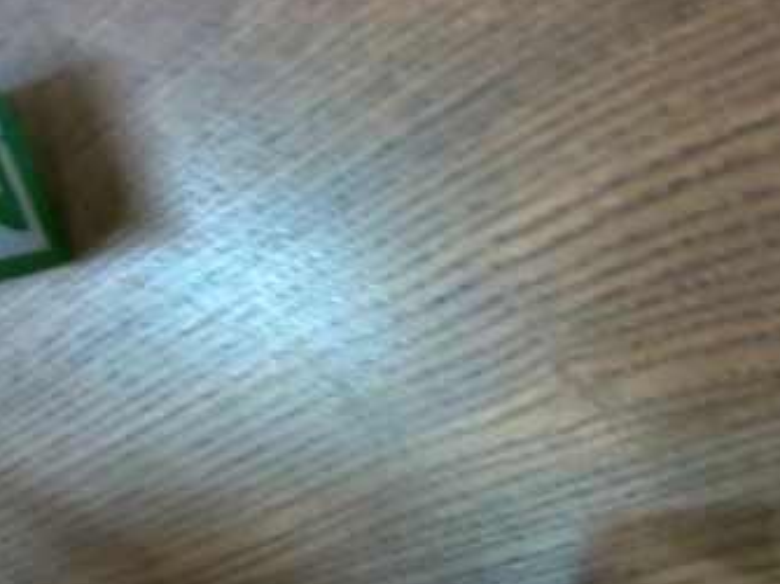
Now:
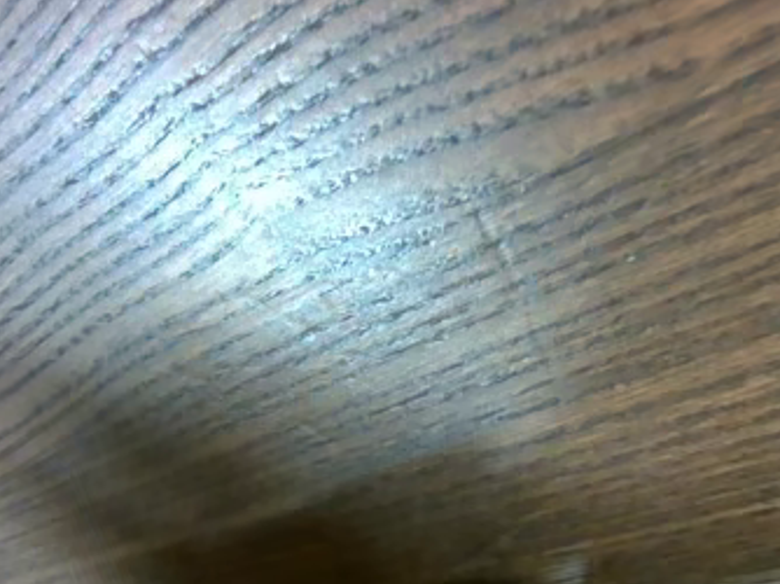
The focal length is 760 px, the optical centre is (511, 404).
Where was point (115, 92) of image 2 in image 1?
[465, 282]
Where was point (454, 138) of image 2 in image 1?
[761, 336]
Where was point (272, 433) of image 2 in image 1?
[541, 550]
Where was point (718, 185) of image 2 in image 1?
out of view
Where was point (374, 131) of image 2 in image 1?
[694, 327]
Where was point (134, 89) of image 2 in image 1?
[483, 282]
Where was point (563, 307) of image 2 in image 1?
out of view
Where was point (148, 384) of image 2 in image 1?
[427, 507]
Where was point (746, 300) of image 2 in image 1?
out of view
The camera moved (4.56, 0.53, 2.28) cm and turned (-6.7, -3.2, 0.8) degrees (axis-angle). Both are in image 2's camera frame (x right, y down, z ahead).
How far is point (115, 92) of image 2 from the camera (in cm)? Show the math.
Same point in image 1: (465, 282)
Lens distortion: small
With the camera's turn undone = (465, 282) rotated by (6.7, 3.2, -0.8) degrees = (505, 189)
Shift in x = 505 - 115 = 390 px
Pixels from centre = 505 - 511 = -6 px
Depth = (focal length * move right - pixels from centre * move ahead) / shift = (760 * 4.56 - (-6) * 2.28) / 390 = (3465.6 - (-13.68)) / 390 = 3479.28 / 390 = 8.9 cm
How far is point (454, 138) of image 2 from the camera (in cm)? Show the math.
Same point in image 1: (761, 336)
Lens distortion: small
With the camera's turn undone = (761, 336) rotated by (6.7, 3.2, -0.8) degrees = (812, 239)
Shift in x = 812 - 454 = 358 px
Pixels from centre = 812 - 511 = 301 px
Depth = (focal length * move right - pixels from centre * move ahead) / shift = (760 * 4.56 - 301 * 2.28) / 358 = (3465.6 - 686.28) / 358 = 2779.32 / 358 = 7.8 cm
